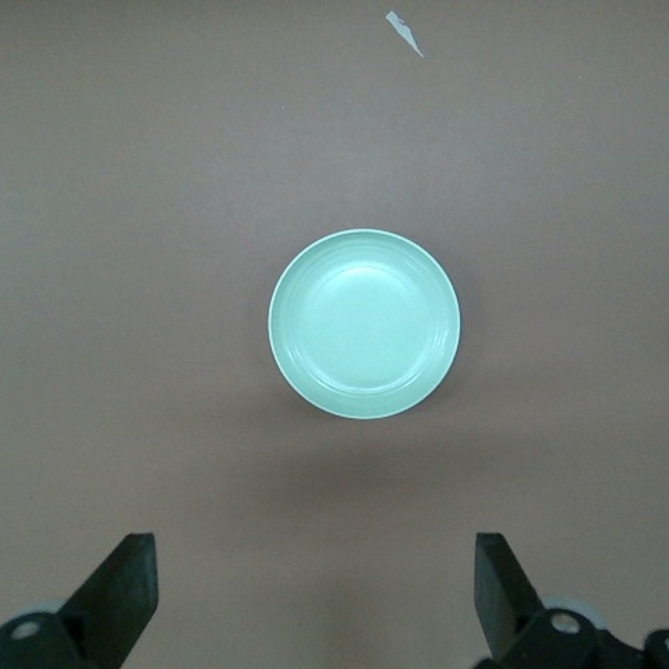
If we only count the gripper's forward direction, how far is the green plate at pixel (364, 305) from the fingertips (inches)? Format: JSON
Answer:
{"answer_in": 16.5}
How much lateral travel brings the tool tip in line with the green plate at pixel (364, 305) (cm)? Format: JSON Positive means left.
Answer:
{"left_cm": -2.3}
